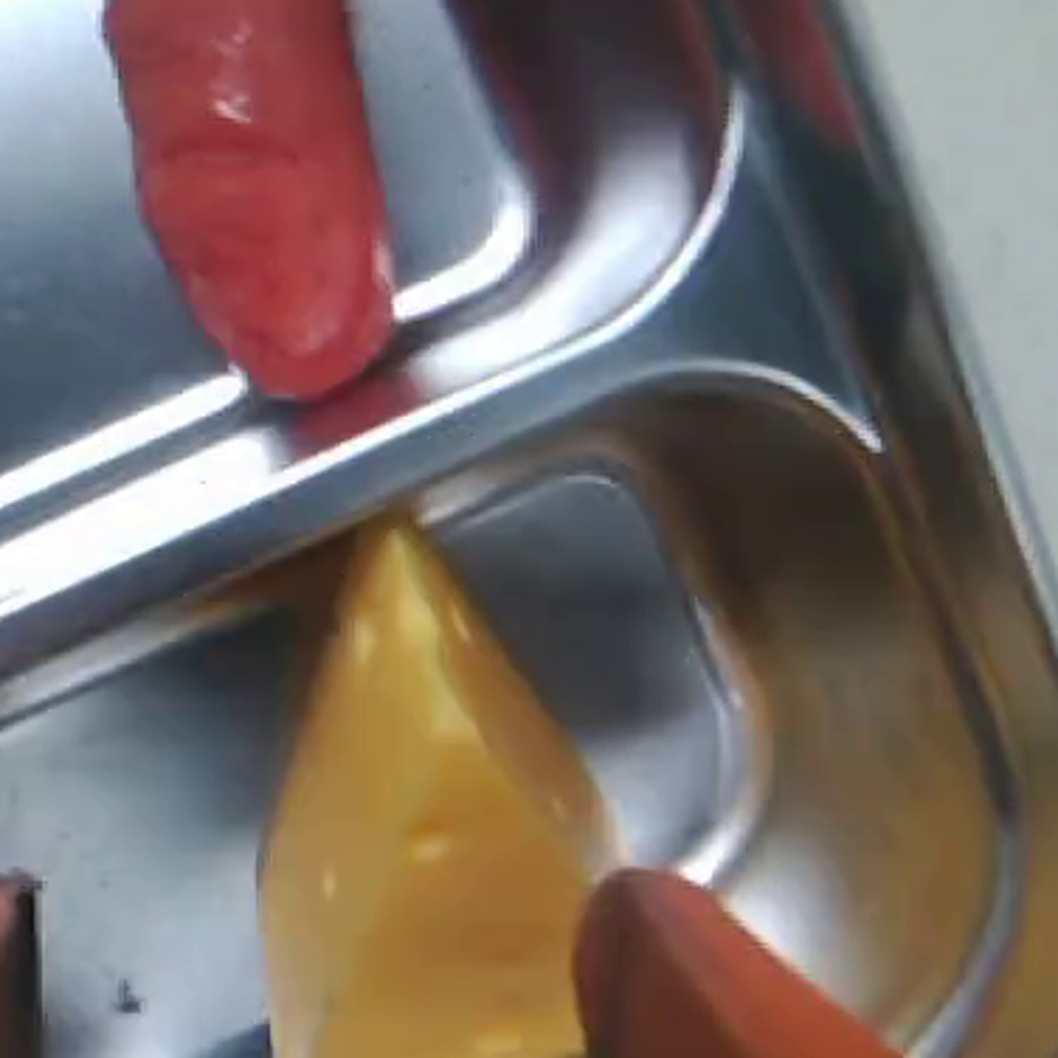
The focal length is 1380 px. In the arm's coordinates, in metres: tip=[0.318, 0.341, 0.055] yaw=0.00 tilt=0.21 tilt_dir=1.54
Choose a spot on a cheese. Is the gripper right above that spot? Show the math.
Cheese: at (423, 837)
Going straight down, the gripper lands at: (326, 890)
Offset right in the image ≈ 0.009 m
Offset up in the image ≈ 0.007 m
Image right, in the arm's axes = (cos(yaw), sin(yaw)) = (cos(0.00), sin(0.00)) = (1.000, 0.000)
Image up, in the arm's axes = (-sin(yaw), cos(yaw)) = (0.000, 1.000)
Move = offset right × image right + offset up × image up = 0.009 × (1.000, 0.000) + 0.007 × (0.000, 1.000) = (0.009, 0.007) m
Goal = tip + move = (0.318, 0.341) + (0.009, 0.007) = (0.327, 0.348) m
Distance to move = √(0.009² + 0.007²) = 0.011 m
Lined up (within 0.02 m)? 0.011 < 0.02, so yes
